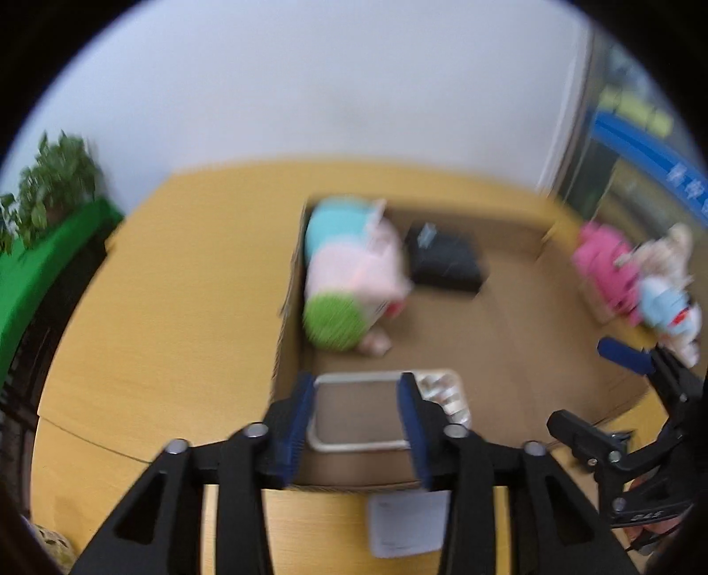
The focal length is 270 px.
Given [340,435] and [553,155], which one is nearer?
[340,435]

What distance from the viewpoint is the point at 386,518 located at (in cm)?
17.0

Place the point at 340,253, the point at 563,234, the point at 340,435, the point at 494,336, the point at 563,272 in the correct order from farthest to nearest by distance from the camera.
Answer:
1. the point at 563,234
2. the point at 563,272
3. the point at 494,336
4. the point at 340,253
5. the point at 340,435

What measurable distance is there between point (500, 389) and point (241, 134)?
85.1cm

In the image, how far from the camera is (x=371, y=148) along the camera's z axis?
71.0 cm

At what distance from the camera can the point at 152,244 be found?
41.5 centimetres

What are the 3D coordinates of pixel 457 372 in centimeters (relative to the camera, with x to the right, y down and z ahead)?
(11.6, 7.6, 28.7)

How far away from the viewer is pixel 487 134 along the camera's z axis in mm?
666

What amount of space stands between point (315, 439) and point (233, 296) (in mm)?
220

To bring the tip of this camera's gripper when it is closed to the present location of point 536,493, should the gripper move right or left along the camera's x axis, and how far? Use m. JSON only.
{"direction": "right", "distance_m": 0.046}

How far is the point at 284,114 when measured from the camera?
603 mm

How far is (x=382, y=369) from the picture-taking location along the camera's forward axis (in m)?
0.284

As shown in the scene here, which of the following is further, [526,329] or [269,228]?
[269,228]

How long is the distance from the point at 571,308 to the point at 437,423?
0.438 m

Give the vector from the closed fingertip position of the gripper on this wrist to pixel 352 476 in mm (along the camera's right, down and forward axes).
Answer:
(-2, 117, 78)

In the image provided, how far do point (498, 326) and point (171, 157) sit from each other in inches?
38.18

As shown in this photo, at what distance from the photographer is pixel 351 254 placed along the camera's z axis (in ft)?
0.879

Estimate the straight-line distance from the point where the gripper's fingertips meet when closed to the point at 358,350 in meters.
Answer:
0.167

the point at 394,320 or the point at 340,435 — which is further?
the point at 394,320

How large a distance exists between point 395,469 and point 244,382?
0.177 m

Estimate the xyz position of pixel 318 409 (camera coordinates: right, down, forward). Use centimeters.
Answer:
(-3.5, 10.1, 24.8)

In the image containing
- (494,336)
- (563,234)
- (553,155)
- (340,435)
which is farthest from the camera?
(553,155)

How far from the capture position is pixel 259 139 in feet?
2.131

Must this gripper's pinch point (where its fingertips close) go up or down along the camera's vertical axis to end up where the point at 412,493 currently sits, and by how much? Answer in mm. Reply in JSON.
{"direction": "down", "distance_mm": 123}

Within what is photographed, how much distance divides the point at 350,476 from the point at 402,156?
81.7 cm

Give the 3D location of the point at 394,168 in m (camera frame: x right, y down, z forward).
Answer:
(0.116, -0.404, 0.723)

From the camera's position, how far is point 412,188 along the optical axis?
62.4 centimetres
